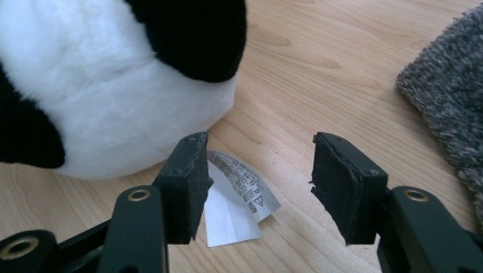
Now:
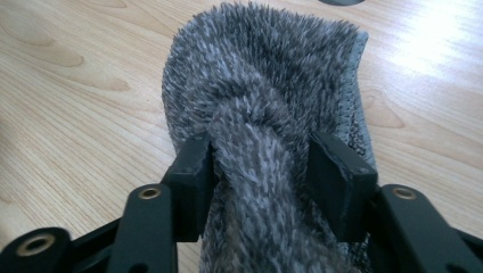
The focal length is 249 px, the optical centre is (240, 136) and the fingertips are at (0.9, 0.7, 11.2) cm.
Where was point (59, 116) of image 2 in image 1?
[282, 82]
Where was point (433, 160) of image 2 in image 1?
out of view
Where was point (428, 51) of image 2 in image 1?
out of view
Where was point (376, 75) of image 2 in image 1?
out of view
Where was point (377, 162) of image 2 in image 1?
out of view
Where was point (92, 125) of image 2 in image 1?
[315, 92]
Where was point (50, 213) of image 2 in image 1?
[299, 155]
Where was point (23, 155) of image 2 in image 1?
[259, 109]
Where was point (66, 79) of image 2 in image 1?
[278, 54]
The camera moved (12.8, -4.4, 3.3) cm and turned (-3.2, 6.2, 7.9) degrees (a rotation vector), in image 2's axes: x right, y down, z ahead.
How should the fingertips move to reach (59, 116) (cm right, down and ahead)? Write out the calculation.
Same point in image 1: (282, 82)
Lens distortion: small
With the camera's turn undone = (282, 82) rotated by (3.2, -6.2, -7.9) degrees = (246, 64)
Disparity in x = 246 - 59 = 187 px
Pixels from centre = 246 - 240 = 6 px
Depth = (focal length · move right - pixels from centre · move ahead) / disparity = (249 · 12.8 - 6 · 3.3) / 187 = (3187.2 - 19.8) / 187 = 3167.4 / 187 = 16.9 cm
Right of the camera = (x - centre x) · depth / focal length = (59 - 240) · 16.9 / 249 = -12.3 cm
Down from the camera = (y - centre y) · depth / focal length = (116 - 136) · 16.9 / 249 = -1.4 cm
From the fingertips = (right, down, depth) - fingertips = (-12.3, -1.4, 16.9) - (0.9, 0.7, 11.2) = (-13.2, -2.1, 5.7) cm
Between the fingers? no
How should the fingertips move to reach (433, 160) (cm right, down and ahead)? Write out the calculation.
Same point in image 1: out of view, so can't triangulate
Depth by eye ≈ 12.8 cm
Right of the camera = (x - centre x) · depth / focal length = (433 - 240) · 12.8 / 249 = 9.9 cm
Down from the camera = (y - centre y) · depth / focal length = (160 - 136) · 12.8 / 249 = 1.2 cm
From the fingertips = (right, down, depth) - fingertips = (9.9, 1.2, 12.8) - (0.9, 0.7, 11.2) = (9.0, 0.5, 1.6) cm
Between the fingers? no
